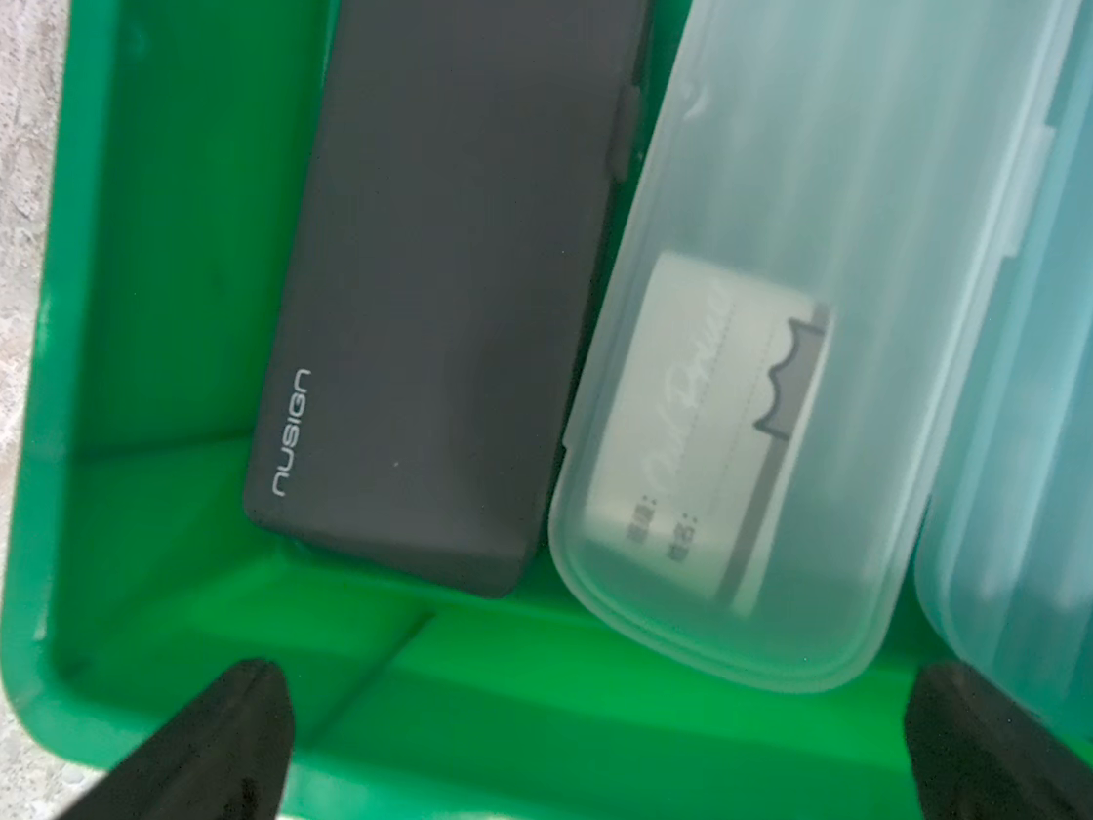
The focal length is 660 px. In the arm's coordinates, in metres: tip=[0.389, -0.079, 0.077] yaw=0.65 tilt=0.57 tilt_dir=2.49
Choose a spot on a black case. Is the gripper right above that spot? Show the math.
Black case: at (482, 99)
Spot straight below the gripper: (638, 584)
Offset right in the picture ≈ -0.031 m
Offset up in the picture ≈ 0.099 m
Picture right, in the arm's axes = (cos(yaw), sin(yaw)) = (cos(0.65), sin(0.65)) = (0.796, 0.605)
Picture up, in the arm's axes = (-sin(yaw), cos(yaw)) = (-0.605, 0.796)
Move = offset right × picture right + offset up × picture up = -0.031 × (0.796, 0.605) + 0.099 × (-0.605, 0.796) = (-0.085, 0.060) m
Target = tip + move = (0.389, -0.079) + (-0.085, 0.060) = (0.304, -0.019) m
Distance to move = √((-0.085)² + 0.060²) = 0.104 m
Lined up (within 0.02 m)? 0.104 ≥ 0.02, so no
